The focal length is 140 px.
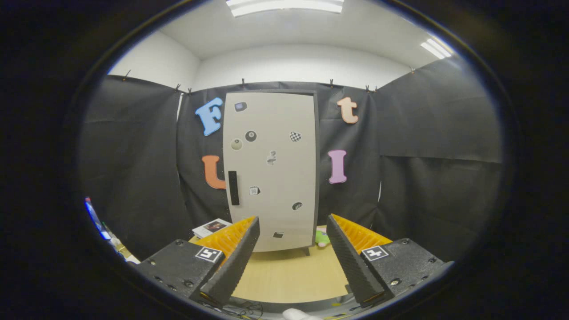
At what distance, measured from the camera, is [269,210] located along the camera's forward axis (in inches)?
22.17

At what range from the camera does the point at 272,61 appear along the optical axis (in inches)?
44.83

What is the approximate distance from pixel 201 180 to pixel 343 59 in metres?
2.035

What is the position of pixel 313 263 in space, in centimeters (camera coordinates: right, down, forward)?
(13.7, 64.5, 57.6)

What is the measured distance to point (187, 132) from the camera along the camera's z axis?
39.83 inches

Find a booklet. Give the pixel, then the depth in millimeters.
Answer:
(212, 227), 756 millimeters

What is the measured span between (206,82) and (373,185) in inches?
81.46

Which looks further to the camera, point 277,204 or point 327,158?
point 327,158

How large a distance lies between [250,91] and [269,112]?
0.141 metres

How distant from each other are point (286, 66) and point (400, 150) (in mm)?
1374

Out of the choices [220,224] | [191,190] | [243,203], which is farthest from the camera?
[191,190]

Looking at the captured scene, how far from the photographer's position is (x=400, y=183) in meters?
0.871

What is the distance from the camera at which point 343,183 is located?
1161mm

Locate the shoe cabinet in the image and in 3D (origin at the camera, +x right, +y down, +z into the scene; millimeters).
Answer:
(271, 171), at (-67, 46, 553)

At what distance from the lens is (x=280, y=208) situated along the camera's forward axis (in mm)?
570

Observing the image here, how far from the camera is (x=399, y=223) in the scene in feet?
2.586

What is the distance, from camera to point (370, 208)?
3.726 feet

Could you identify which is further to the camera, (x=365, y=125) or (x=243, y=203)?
(x=365, y=125)

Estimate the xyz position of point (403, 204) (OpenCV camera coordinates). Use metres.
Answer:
(0.908, 0.393, 0.801)

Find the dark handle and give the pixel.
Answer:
[233, 187]
